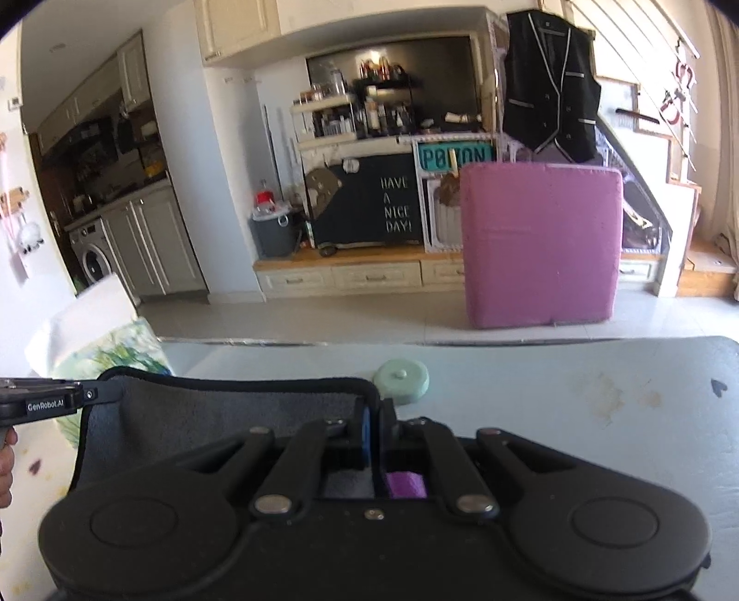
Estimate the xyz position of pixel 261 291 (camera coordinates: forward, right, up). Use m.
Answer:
(2.059, -0.718, 0.176)

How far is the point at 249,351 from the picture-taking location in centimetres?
39.5

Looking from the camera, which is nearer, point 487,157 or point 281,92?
point 487,157

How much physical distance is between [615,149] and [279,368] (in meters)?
1.713

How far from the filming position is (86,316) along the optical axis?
303mm

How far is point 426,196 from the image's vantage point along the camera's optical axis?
1.562 m

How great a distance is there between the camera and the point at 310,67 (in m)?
1.623

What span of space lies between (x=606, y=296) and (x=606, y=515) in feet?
5.582

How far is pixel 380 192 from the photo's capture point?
166.0 cm

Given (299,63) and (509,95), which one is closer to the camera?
(509,95)

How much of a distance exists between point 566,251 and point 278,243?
154.3 centimetres

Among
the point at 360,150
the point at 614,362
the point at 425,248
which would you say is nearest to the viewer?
the point at 614,362

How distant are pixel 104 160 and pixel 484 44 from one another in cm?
313.4

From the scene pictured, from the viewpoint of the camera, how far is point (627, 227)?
55.21 inches

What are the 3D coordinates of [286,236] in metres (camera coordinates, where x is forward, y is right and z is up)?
(1.917, -0.528, 0.485)

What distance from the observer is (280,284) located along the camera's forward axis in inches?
78.78

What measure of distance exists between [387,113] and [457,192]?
52.4 cm

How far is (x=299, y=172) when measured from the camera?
209.0 centimetres

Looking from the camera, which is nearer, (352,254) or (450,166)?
(450,166)

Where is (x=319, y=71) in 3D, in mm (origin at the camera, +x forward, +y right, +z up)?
(1633, -341, 1480)

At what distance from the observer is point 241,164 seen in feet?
5.767

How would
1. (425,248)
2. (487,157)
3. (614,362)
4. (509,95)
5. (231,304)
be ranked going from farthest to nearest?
(231,304), (425,248), (487,157), (509,95), (614,362)

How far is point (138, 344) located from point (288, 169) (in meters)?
2.045
